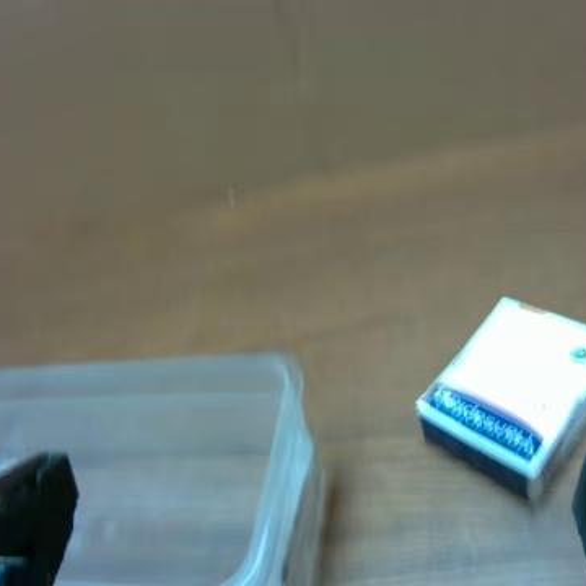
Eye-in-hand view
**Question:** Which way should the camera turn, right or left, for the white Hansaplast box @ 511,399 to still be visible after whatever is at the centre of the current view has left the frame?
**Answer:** right

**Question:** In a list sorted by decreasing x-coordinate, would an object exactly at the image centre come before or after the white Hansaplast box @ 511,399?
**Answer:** after

